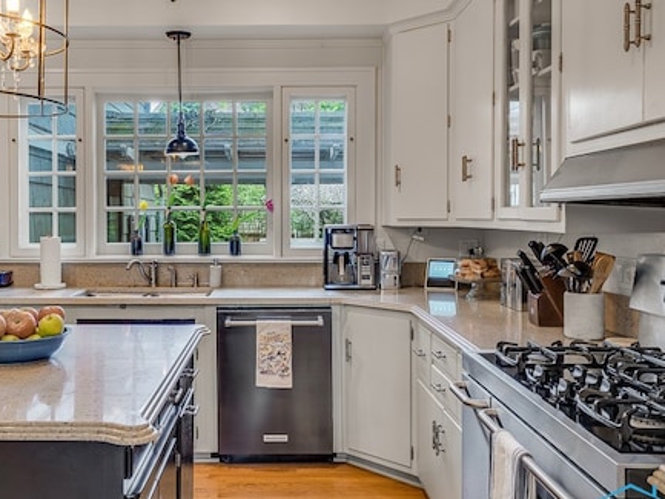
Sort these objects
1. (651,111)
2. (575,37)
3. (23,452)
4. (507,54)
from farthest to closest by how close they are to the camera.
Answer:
(507,54), (575,37), (651,111), (23,452)

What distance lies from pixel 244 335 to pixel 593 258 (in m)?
1.71

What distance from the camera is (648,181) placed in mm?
1486

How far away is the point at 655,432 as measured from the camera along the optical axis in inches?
47.9

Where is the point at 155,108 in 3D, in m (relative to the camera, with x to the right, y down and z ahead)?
(-1.10, -0.88, 3.90)

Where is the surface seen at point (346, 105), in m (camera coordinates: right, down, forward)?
(0.08, -0.87, 3.87)

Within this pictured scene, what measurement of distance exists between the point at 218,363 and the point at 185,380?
1.14 m

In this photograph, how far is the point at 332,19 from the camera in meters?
3.52

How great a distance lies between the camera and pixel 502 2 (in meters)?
2.68

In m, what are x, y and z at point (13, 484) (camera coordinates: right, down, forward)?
(-0.68, 0.50, 1.33)

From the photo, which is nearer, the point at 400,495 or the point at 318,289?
the point at 400,495

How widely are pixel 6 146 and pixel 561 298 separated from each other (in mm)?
3127

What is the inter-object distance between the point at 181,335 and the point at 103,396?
0.80 meters

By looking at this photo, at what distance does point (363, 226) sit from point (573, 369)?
6.69 ft

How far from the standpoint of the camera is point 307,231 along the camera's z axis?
3959mm

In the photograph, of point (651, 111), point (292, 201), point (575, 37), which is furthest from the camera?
point (292, 201)

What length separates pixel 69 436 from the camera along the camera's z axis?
1.32 metres

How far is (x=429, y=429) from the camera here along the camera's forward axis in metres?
2.80

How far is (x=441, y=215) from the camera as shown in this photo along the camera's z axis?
3438 mm

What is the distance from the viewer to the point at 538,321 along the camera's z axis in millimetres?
2489

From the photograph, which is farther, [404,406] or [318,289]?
[318,289]

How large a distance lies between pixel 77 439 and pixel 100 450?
0.05 m

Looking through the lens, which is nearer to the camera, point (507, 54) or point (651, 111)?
point (651, 111)
